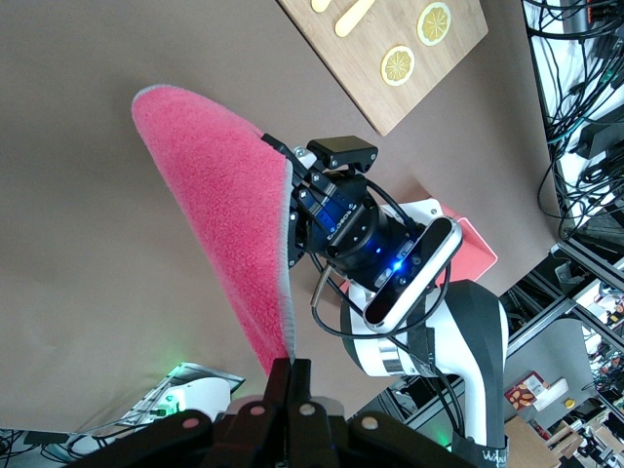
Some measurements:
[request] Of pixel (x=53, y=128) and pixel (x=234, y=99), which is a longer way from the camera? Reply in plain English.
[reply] Pixel (x=234, y=99).
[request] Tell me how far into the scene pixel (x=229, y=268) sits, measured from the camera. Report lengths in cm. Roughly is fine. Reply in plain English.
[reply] Estimated at 19 centimetres.
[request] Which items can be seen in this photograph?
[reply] The photograph shows a robot arm with a camera, a pink cloth, a wooden board with lemon slice designs, a dark gripper, and many cables.
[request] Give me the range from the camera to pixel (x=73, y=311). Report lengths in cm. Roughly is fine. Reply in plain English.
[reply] I'd estimate 63 centimetres.
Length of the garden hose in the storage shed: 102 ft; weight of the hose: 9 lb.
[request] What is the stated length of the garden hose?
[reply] The stated length of the garden hose is 102 ft.
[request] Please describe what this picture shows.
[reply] A robot arm fitted with a camera and a gripper is beside a pink cloth above a table, with a wooden board decorated with lemon slices nearby and tangled cables in the background.
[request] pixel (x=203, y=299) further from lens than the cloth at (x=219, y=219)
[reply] yes
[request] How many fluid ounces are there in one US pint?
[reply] 16 fluid ounces.
